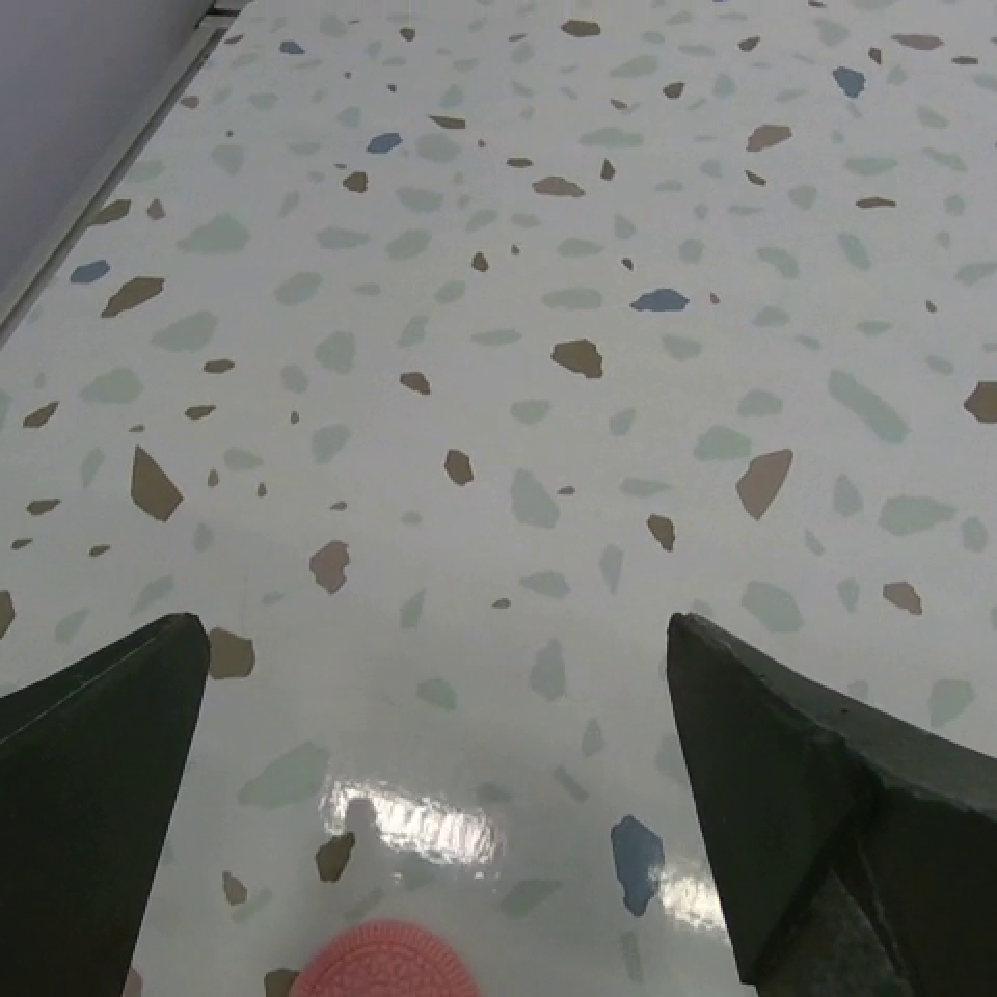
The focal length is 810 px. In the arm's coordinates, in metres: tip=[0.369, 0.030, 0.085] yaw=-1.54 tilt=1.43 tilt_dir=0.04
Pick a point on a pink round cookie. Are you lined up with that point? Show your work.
Pink round cookie: at (379, 956)
Going straight down, the gripper lands at: (473, 754)
Gap right in the image ≈ -0.021 m
Gap up in the image ≈ -0.046 m
Image right, in the arm's axes = (cos(yaw), sin(yaw)) = (cos(-1.54), sin(-1.54)) = (0.031, -1.000)
Image up, in the arm's axes = (-sin(yaw), cos(yaw)) = (1.000, 0.031)
Move = gap right * image right + gap up * image up = -0.021 * (0.031, -1.000) + (-0.046) * (1.000, 0.031) = (-0.047, 0.020) m
Goal = tip + move = (0.369, 0.030) + (-0.047, 0.020) = (0.322, 0.050) m
Distance to move = sqrt((-0.047)^2 + 0.020^2) = 0.051 m
Lined up (within 0.02 m)? 0.051 >= 0.02, so no
